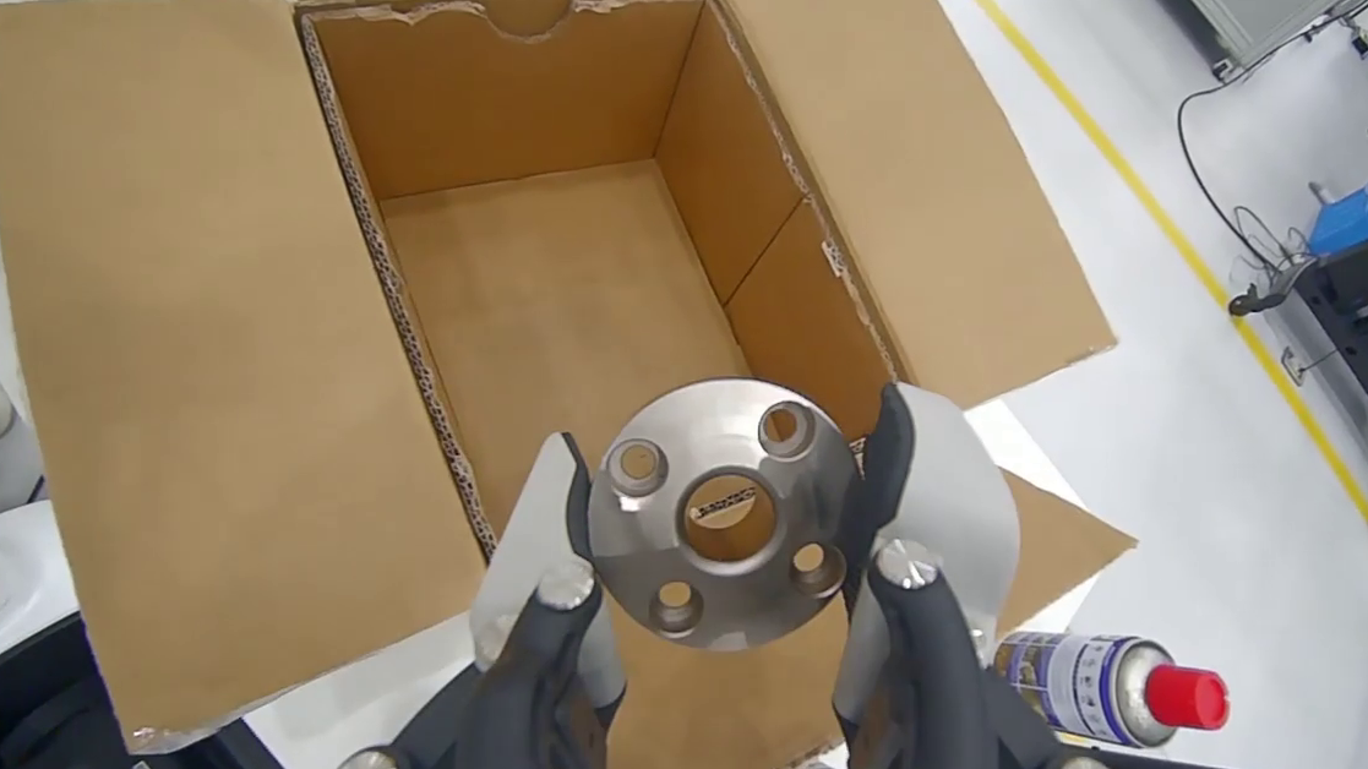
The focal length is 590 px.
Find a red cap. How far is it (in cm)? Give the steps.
Pixel: (1188, 698)
Edges: (1145, 692), (1229, 701)
Span in the image = √((1229 − 1145)² + (701 − 692)²) = 84 px
True span ≈ 4.4 cm
Distance from the camera = focal length × true span / span in the image = 590 × 4.4 / 84 = 30.9 cm
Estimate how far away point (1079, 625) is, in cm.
134.0
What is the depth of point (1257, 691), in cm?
153.2
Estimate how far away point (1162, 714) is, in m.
0.32
